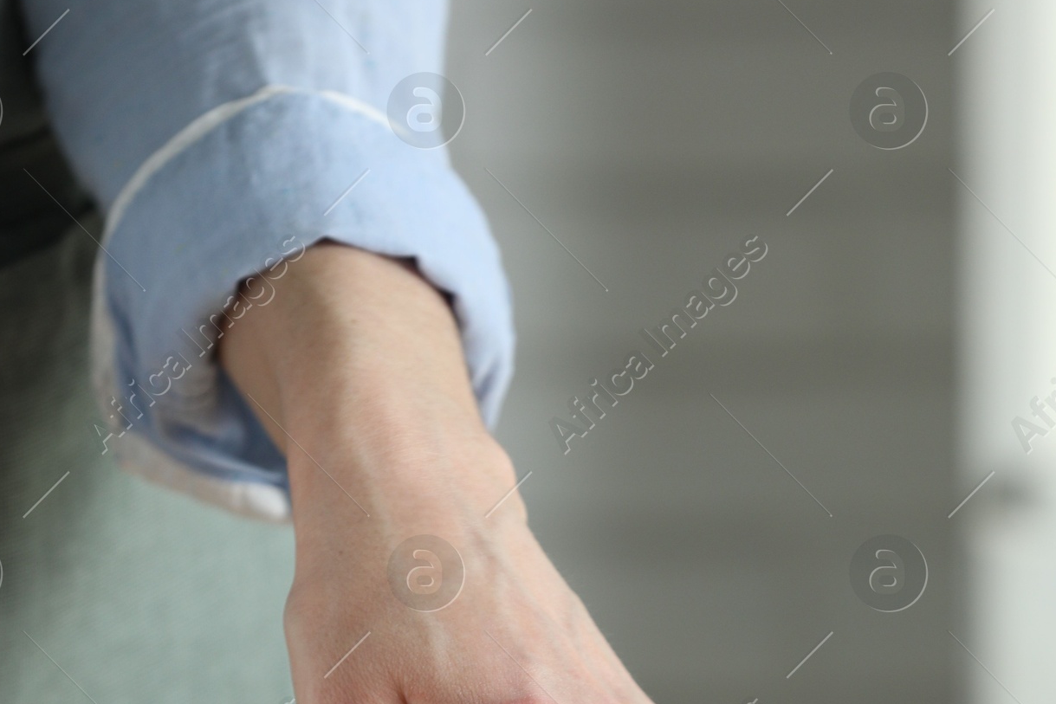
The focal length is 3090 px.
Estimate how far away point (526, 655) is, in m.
0.67
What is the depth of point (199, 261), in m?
0.75
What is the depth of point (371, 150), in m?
0.76
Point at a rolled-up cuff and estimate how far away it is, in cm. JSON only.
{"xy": [258, 229], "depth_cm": 74.0}
